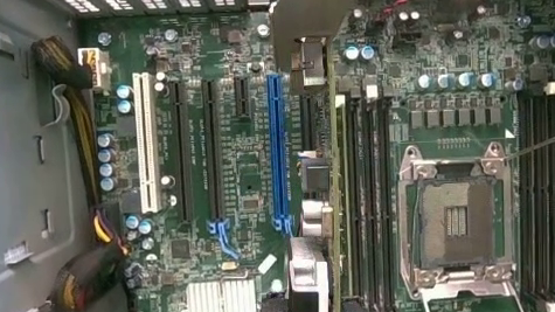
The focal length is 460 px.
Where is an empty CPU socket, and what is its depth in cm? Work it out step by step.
Position in the image: (455, 222)
Opposite edges: (456, 180), (457, 266)
Size in the image = √((457 − 456)² + (266 − 180)²) = 86 px
Real size ≈ 5.7 cm
Depth = focal length × real size ÷ size in the image = 460 × 5.7 ÷ 86 = 30.5 cm
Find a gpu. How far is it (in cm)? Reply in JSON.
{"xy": [310, 309], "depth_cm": 13.3}
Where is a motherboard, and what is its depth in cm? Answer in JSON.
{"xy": [237, 180], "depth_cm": 29.9}
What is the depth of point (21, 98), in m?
0.22
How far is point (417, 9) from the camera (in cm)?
29.5
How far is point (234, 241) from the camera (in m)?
0.30
